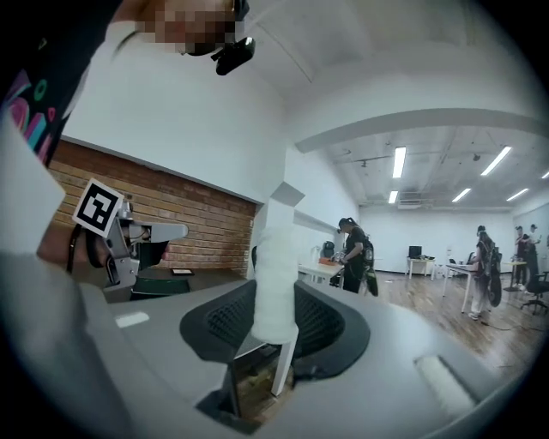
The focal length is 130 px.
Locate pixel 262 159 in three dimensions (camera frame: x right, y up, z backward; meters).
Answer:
(-0.145, 0.601, -1.278)

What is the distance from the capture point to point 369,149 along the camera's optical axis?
7.618 feet

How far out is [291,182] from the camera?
1.278 meters

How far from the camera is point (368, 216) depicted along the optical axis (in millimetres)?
4630

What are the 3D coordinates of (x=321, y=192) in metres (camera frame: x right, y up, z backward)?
(0.843, 0.471, -2.353)

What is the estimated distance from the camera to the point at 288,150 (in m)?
1.278

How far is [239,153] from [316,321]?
123.8 centimetres

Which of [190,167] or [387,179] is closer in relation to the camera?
[190,167]

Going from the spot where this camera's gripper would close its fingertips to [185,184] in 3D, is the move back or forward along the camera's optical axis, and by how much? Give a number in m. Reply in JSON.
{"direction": "forward", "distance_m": 0.751}

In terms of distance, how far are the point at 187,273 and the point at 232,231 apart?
0.532m

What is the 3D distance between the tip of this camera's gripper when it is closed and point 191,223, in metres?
1.023

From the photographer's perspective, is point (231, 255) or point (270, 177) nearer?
point (231, 255)

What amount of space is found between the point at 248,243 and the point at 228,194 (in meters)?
0.524

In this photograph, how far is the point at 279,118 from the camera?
4.851ft

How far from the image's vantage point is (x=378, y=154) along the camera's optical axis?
2.367 meters

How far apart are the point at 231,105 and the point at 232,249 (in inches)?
54.02

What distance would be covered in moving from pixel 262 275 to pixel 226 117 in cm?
133.1

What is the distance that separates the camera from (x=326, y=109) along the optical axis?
111.1 centimetres

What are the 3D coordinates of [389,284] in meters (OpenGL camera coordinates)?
(3.397, -2.032, -2.910)

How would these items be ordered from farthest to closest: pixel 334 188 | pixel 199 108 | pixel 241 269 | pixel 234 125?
pixel 334 188
pixel 241 269
pixel 234 125
pixel 199 108

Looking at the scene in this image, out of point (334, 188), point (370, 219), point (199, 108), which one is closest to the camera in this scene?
point (199, 108)

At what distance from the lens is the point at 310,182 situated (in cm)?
203.4

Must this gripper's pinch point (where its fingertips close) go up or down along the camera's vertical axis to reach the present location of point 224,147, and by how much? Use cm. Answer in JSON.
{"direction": "up", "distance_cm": 63.9}

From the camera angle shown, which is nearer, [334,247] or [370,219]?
[334,247]

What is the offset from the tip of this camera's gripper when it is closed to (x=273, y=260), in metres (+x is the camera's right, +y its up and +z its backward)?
(0.004, 0.017, 0.001)

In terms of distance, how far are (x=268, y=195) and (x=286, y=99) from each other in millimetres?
1658

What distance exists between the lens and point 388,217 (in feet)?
13.567
